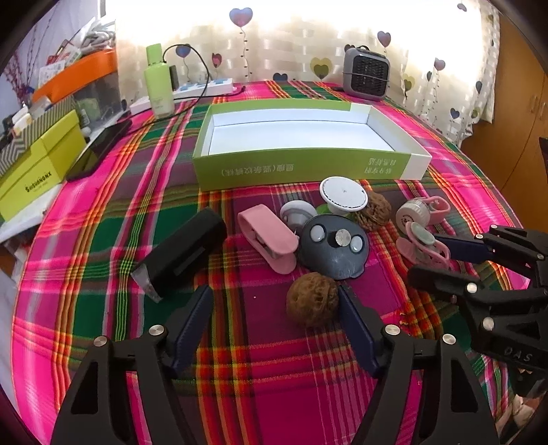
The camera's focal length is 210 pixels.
in camera coordinates (x forward, y left, z up), what is the position of the pink clip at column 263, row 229? use metres.
Answer: (0.125, 0.006, 0.002)
Using the camera axes x forward, y left, z up, what are the x, y, z coordinates of the white power strip in metres?
Answer: (0.373, 0.119, 0.320)
From the gripper camera's point of view, where exactly is the light green bottle? Please answer with x, y, z in metres using the axes x forward, y left, z up.
Answer: (0.249, 0.205, 0.278)
